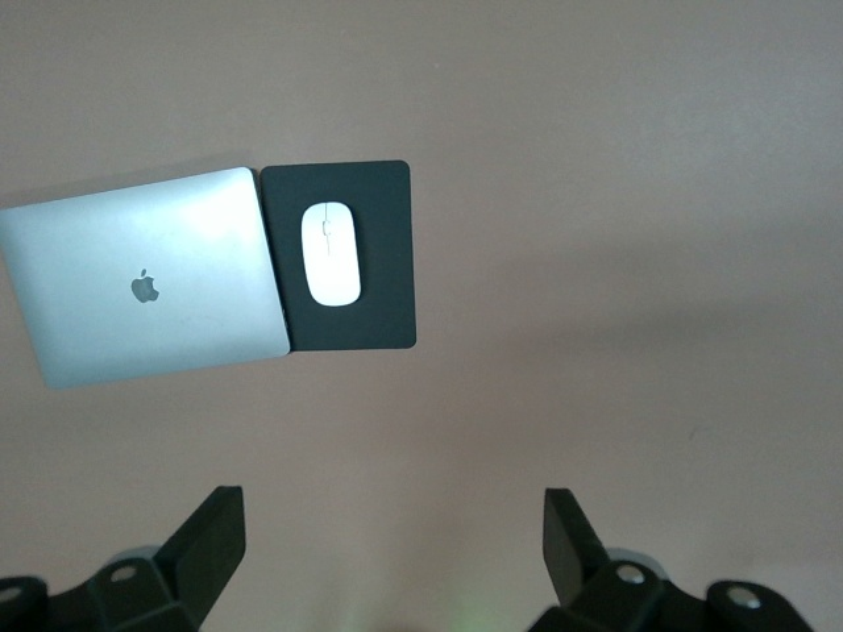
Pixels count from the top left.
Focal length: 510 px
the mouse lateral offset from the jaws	Left 9.5 cm
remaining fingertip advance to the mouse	40.8 cm
